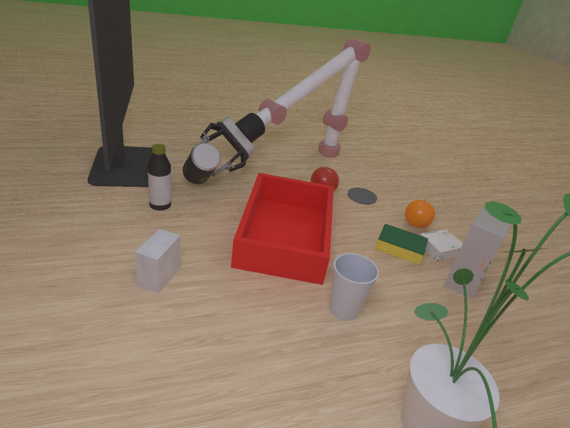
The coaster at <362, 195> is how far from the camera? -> 49.2 in
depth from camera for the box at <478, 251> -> 35.2 in
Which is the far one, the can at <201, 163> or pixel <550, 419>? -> The can at <201, 163>
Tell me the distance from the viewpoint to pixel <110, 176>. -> 44.8 in
